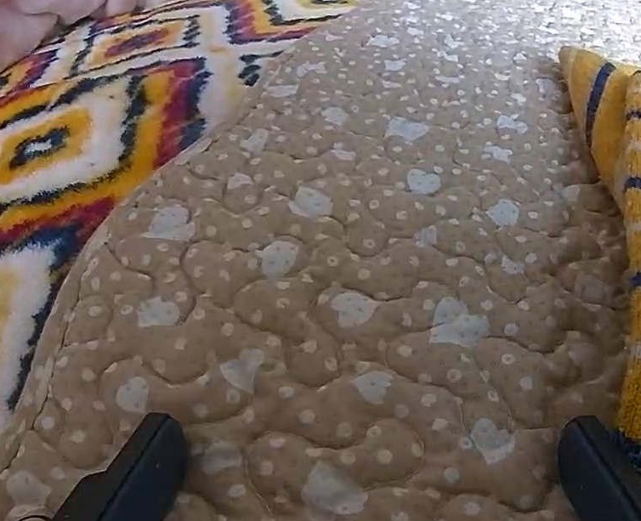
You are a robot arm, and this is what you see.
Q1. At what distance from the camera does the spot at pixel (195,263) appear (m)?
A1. 0.151 m

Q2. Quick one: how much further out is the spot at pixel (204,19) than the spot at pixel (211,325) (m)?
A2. 0.183 m

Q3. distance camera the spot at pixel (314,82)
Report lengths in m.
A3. 0.226 m

